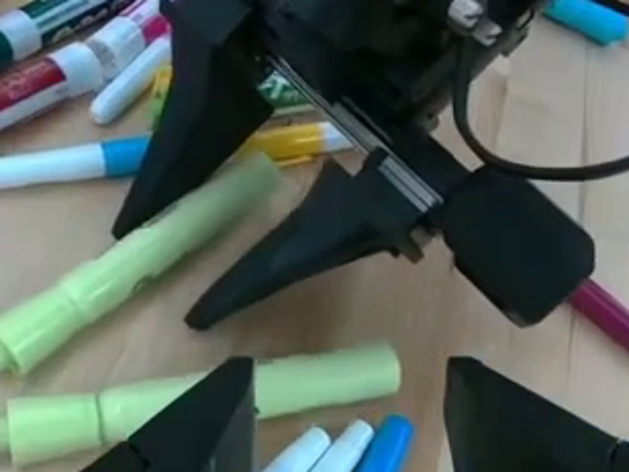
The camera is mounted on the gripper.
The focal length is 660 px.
depth of point (372, 146)
(A) 19.7 cm
(B) 11.7 cm
A

Please compare point (188, 374) and point (72, 144) and say which is nearer to the camera.
(A) point (188, 374)
(B) point (72, 144)
A

Depth reading at point (295, 303)?
(A) 49.0 cm
(B) 23.5 cm
B

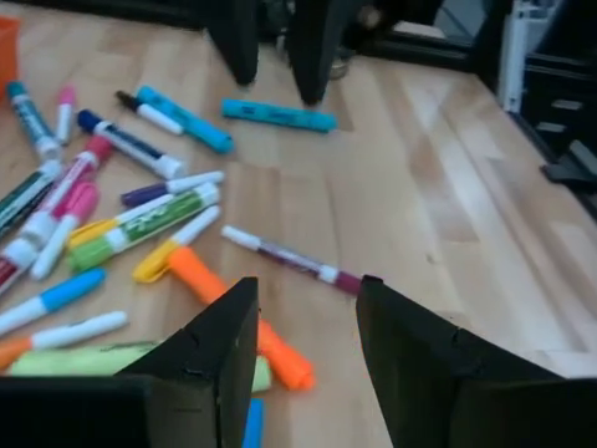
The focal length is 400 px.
depth of the thin purple marker at (290, 259)
(A) 29.1 cm
(B) 48.3 cm
A

Please compare point (34, 319) and point (133, 35) and say which is nearer to the camera.
(A) point (133, 35)
(B) point (34, 319)
B

Depth reading at the orange marker at (280, 354)?
(A) 23.0 cm
(B) 10.5 cm
A

